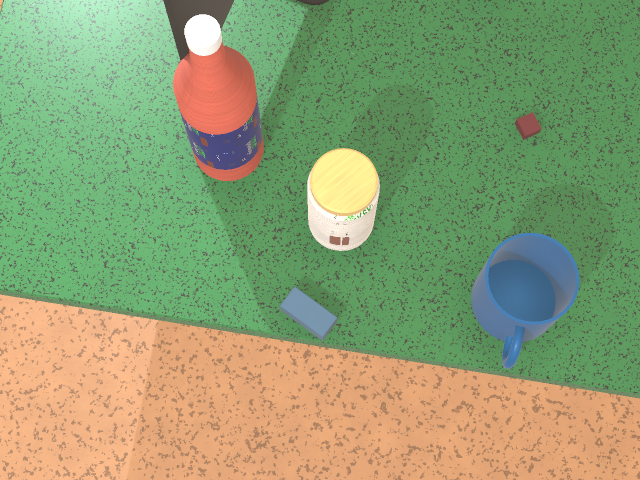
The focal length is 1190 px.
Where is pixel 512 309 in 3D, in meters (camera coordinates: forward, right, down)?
(1.232, 0.200, 0.072)

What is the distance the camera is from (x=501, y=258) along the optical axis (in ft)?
4.02

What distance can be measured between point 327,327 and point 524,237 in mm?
218

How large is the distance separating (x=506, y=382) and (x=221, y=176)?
2.872 ft

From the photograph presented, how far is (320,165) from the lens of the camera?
1.12m

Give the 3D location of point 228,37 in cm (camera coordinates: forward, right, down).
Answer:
(131.0, -10.1, -22.4)

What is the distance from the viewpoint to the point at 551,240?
1.15m

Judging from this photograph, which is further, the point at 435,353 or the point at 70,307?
the point at 70,307

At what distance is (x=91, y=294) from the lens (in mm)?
1239

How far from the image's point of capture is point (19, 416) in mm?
1949

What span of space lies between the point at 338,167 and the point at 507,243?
18.3 centimetres

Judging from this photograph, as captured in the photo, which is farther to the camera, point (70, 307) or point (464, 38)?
point (70, 307)

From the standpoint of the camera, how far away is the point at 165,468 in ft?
6.33

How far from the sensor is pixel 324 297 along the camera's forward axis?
1239mm

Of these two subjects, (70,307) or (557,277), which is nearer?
(557,277)

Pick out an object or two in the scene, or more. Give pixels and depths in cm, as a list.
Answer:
- block [308,313]: 120.7 cm
- bottle [218,103]: 107.1 cm

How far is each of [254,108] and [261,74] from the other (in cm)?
18.0

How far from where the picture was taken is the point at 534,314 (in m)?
1.23
